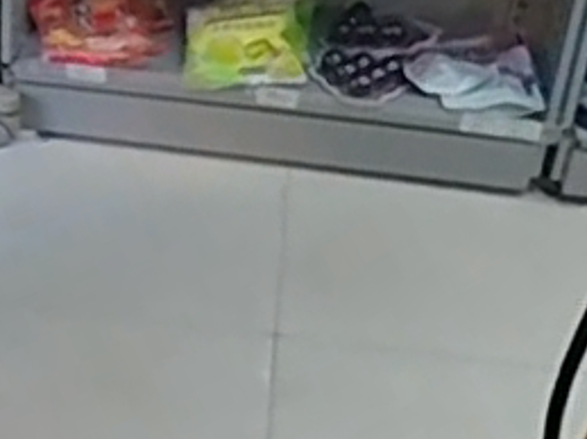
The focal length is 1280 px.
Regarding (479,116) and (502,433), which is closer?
(502,433)

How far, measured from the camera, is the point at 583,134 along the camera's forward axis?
5.619 ft

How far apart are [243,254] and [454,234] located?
0.888 ft

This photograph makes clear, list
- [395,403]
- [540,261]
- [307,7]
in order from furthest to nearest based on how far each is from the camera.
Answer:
[307,7], [540,261], [395,403]

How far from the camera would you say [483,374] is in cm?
151.4

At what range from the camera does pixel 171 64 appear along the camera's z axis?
69.79 inches

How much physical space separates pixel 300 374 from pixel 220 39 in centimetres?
55.9

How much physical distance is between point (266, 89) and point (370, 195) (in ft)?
0.666

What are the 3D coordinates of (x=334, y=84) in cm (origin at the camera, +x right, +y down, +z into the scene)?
(5.6, -18.5, 175.7)

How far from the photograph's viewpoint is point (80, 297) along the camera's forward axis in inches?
60.31

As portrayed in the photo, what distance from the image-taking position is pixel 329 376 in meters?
1.457

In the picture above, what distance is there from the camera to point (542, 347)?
61.53 inches

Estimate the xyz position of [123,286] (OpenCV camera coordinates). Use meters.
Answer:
(-0.210, 0.083, 1.573)

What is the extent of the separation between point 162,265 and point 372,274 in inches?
10.39

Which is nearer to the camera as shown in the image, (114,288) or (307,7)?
(114,288)

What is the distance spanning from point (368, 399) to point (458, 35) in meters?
0.683

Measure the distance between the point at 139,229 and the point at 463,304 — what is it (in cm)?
41.8

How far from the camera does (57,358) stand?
1478 millimetres

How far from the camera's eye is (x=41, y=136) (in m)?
1.750

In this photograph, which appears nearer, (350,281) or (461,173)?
(350,281)

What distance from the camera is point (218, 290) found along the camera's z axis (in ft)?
5.273

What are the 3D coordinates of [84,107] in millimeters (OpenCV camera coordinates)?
(-283, -152, 1720)

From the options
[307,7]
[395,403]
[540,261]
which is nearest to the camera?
[395,403]
